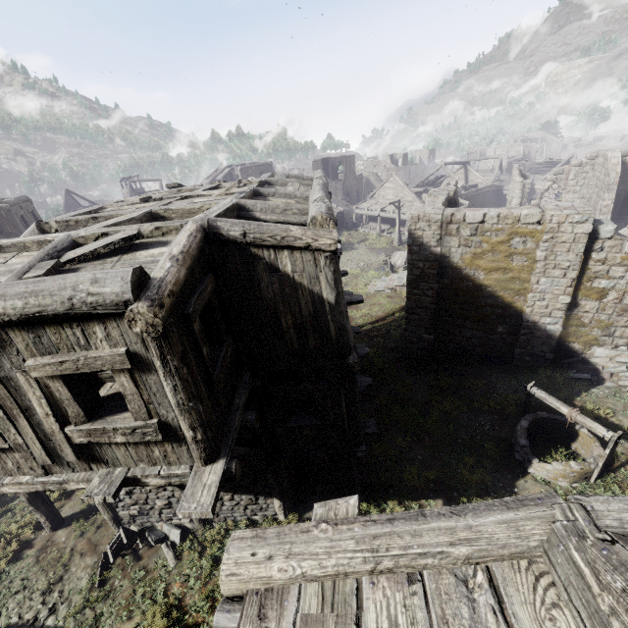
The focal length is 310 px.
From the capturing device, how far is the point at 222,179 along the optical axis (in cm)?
4847

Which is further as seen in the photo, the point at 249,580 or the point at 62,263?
the point at 62,263

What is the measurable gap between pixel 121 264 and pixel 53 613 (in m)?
9.06

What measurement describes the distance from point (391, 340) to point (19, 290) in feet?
55.7

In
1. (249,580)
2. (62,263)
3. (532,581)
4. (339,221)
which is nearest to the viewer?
(532,581)

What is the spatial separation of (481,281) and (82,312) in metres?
13.6

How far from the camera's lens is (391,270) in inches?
1081

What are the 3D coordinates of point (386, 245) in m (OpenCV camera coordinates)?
(7.84, -7.41, 34.12)

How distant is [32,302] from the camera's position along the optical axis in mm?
3596

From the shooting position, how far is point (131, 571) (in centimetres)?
818

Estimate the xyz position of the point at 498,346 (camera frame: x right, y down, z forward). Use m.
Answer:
(8.31, 1.48, 14.11)

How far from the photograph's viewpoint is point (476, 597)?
1885 mm

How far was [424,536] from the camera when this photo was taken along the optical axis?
6.98 ft

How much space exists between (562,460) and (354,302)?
7492 millimetres

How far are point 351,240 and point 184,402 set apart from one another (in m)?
35.4

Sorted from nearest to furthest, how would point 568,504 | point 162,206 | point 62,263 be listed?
point 568,504, point 62,263, point 162,206

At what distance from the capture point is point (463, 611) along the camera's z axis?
1.84 m

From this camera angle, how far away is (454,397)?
13250mm

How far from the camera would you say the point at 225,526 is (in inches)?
354

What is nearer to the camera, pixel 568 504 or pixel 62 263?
pixel 568 504

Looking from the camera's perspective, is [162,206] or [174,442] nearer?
[174,442]

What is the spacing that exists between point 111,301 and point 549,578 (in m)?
4.40

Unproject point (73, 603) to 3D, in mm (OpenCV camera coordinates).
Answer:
(-5892, 7092, 7680)
